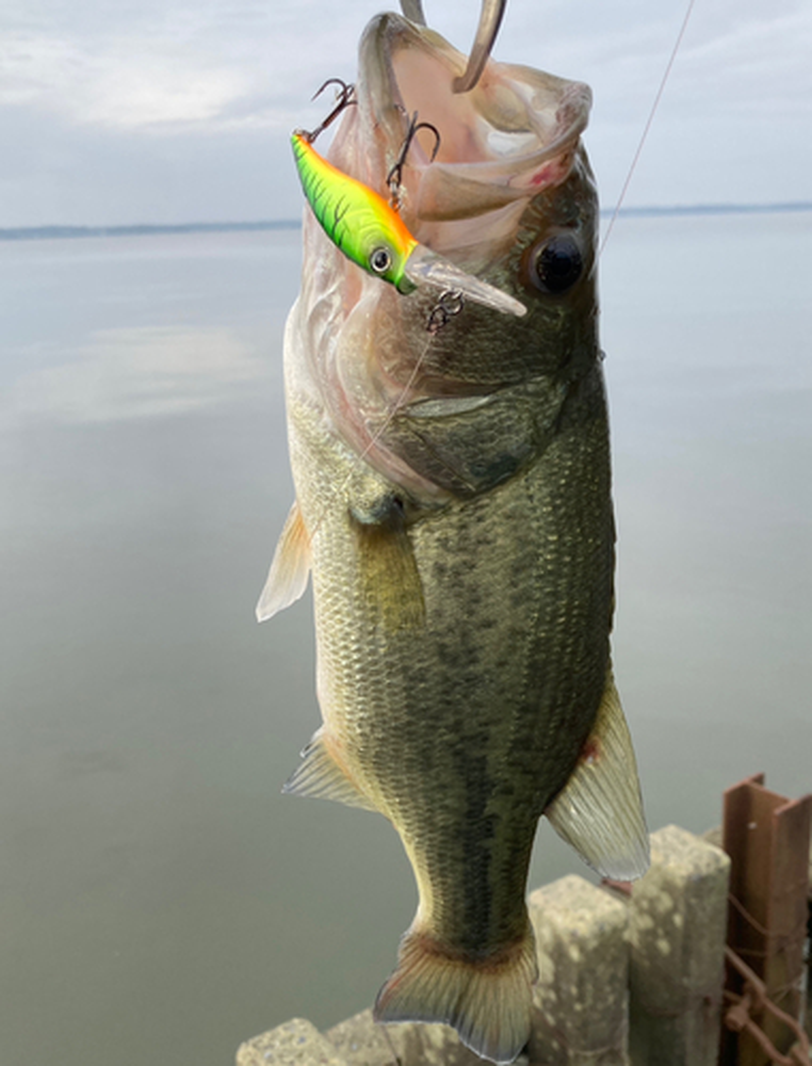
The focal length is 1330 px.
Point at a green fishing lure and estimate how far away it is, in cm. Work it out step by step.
Location: (382, 233)
Edges: (290, 141), (523, 314)
Size in the image = √((523 - 290)² + (314 - 141)²) = 290 px
Physical size ≈ 7.3 cm
Distance from the camera = focal length · physical size / size in the image = 1330 · 7.3 / 290 = 33.5 cm
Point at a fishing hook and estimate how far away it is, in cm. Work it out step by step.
Location: (403, 154)
Edges: (391, 205), (416, 111)
Size in the image = √((416 - 391)² + (205 - 111)²) = 97 px
Physical size ≈ 2.7 cm
Distance from the camera = focal length · physical size / size in the image = 1330 · 2.7 / 97 = 37.0 cm
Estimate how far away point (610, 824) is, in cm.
45.9
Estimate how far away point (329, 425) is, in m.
0.43
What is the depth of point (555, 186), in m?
0.40
